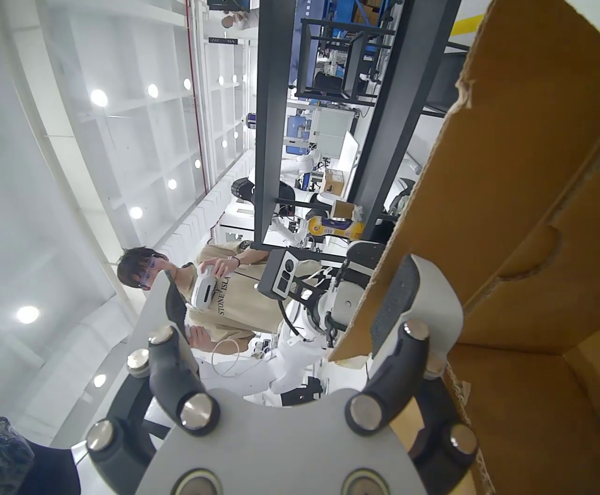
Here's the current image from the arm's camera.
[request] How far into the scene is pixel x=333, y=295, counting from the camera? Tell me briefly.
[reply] It's roughly 30.0 cm from the lens.
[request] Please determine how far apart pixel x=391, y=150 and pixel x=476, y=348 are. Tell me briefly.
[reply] Just about 45.6 cm.
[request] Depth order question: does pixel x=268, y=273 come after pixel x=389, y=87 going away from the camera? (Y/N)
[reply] N.
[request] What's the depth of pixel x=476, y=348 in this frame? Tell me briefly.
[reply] Close to 21.5 cm.
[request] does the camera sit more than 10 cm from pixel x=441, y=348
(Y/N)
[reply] N.
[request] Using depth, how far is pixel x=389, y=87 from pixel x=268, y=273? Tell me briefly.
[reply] ~66.0 cm
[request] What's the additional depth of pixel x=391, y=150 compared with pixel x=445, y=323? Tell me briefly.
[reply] Pixel x=391, y=150 is 45.0 cm farther back.
